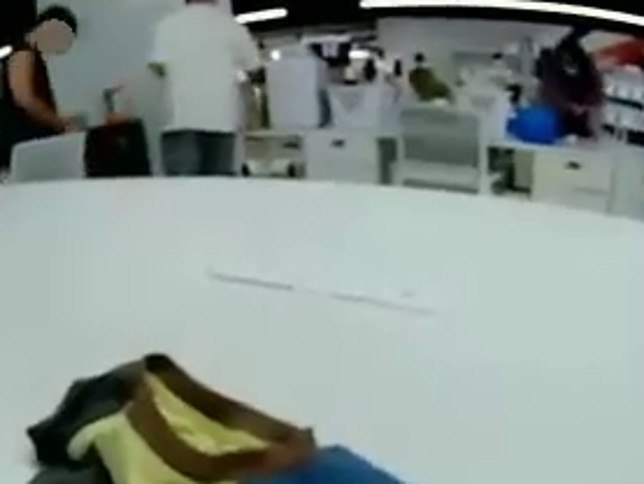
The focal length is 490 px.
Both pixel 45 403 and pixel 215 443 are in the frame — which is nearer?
pixel 215 443

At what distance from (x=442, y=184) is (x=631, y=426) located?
2093 millimetres

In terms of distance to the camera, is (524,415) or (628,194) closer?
(524,415)

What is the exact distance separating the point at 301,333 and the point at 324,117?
7.597 ft

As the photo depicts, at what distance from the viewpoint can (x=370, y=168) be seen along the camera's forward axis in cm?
247.1

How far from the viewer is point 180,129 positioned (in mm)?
2440

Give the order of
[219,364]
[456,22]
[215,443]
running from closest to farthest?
1. [215,443]
2. [219,364]
3. [456,22]

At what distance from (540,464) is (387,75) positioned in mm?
4874

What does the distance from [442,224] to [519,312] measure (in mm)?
349

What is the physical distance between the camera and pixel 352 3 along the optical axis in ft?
20.064

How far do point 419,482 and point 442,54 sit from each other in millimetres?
6721

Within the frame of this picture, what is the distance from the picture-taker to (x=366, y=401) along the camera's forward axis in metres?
0.369

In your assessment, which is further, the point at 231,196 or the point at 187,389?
the point at 231,196

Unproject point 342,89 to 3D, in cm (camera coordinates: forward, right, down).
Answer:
(254.1, 13.5, -80.7)

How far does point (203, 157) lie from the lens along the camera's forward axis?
2538 mm

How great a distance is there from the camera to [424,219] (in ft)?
2.895

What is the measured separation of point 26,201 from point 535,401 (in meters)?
1.432

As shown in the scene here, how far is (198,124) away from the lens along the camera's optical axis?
2.438 meters

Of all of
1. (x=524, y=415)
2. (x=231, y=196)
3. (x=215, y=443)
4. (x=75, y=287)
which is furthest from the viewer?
(x=231, y=196)

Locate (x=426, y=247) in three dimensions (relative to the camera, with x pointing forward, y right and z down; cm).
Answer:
(72.5, 15.6, 0.6)

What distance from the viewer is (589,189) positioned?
207.5cm

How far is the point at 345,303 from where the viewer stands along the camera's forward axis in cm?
54.1

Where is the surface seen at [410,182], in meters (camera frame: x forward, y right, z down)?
(2.414, 0.442, -0.296)
